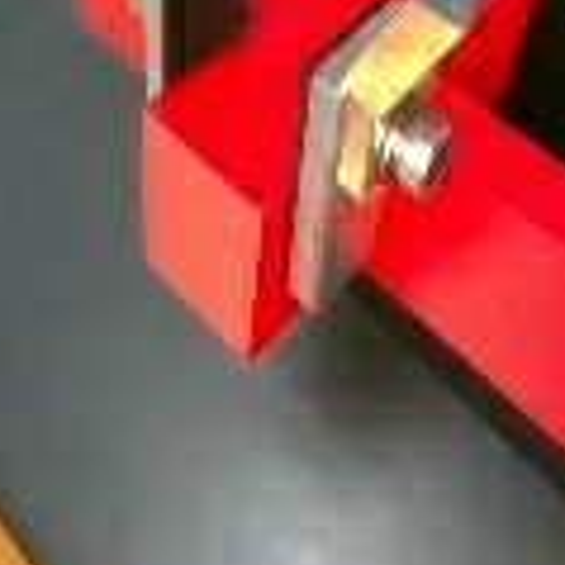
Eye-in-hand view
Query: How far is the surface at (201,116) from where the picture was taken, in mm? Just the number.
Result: 148
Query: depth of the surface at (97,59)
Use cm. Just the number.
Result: 28.5
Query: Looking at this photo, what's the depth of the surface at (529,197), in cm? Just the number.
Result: 14.7
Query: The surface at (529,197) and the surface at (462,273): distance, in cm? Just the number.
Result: 1.6
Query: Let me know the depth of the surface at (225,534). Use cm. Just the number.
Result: 22.9
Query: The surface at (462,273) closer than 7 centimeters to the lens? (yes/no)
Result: no
